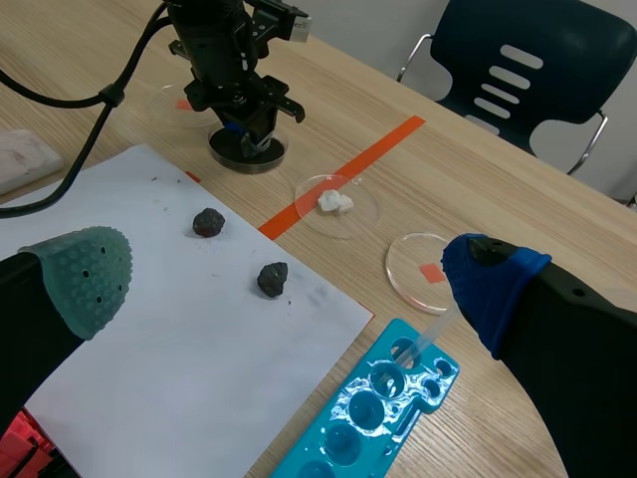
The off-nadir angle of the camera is 41 degrees.
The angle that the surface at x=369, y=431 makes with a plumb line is 80 degrees.
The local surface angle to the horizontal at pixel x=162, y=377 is 0 degrees.
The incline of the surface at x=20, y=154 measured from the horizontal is 1 degree.
